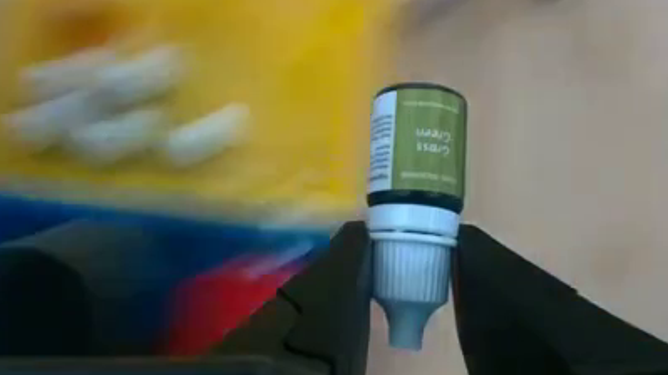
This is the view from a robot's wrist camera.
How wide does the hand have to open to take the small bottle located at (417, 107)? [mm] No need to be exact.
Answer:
17 millimetres
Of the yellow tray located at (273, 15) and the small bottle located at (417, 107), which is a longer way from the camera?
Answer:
the yellow tray
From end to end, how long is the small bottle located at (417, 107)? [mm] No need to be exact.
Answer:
48 millimetres
